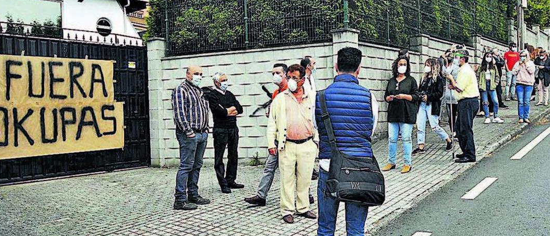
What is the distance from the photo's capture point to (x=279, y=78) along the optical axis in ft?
23.9

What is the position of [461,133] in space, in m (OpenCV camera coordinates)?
(3.18, 0.26, 9.67)

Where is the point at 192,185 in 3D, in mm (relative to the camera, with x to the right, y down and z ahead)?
(-1149, 934, 7805)

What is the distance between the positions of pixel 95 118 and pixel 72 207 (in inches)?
130

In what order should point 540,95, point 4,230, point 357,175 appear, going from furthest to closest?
1. point 540,95
2. point 4,230
3. point 357,175

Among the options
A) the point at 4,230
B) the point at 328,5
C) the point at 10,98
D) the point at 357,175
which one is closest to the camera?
the point at 357,175

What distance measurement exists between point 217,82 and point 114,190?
8.31 ft

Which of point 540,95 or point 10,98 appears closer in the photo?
point 10,98

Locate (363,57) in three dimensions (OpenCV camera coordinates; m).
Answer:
(1.84, -1.24, 11.69)

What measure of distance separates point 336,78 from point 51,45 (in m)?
7.39

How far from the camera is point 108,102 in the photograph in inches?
441

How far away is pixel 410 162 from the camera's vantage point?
9303 mm

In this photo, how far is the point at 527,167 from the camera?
917 centimetres

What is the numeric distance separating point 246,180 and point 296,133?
326 centimetres

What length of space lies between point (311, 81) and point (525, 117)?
8.00m

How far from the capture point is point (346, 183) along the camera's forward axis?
4.33 m

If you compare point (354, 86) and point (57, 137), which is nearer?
point (354, 86)

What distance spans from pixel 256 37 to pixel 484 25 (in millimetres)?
11634

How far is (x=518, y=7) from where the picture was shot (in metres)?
19.8

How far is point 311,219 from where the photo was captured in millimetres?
6862

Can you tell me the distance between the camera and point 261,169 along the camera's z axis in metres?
10.8

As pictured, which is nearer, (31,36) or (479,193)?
(479,193)

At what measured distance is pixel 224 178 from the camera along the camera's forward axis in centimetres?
881
